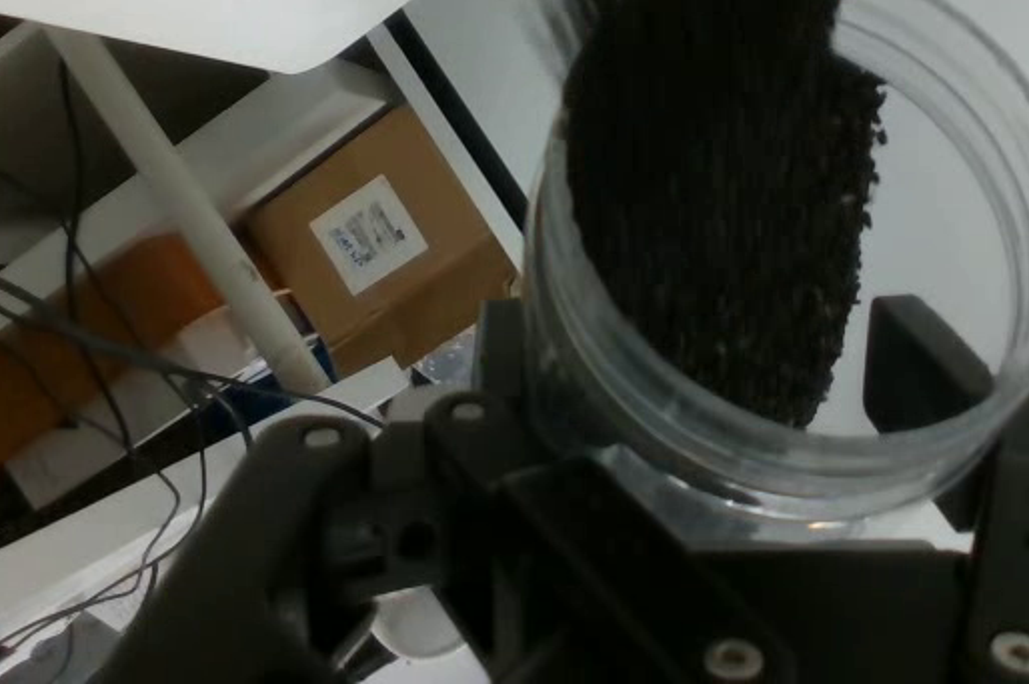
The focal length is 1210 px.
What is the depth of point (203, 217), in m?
1.104
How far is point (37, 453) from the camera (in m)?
1.252
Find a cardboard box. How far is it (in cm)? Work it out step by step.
Pixel: (381, 245)
Endpoints: (325, 163), (441, 343)
Apparent size = √((441 - 325)² + (343 - 163)²) = 214 px
Physical size ≈ 22.8 cm
Depth = focal length · physical size / apparent size = 1210 · 22.8 / 214 = 128.9 cm
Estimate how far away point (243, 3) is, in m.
0.611
